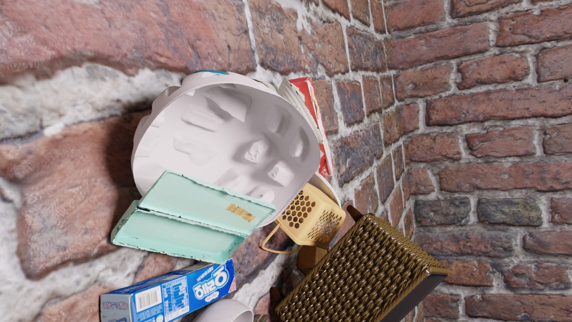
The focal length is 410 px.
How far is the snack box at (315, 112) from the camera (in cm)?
107.8
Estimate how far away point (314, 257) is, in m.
1.026
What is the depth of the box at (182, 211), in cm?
55.9
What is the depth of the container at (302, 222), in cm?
92.7
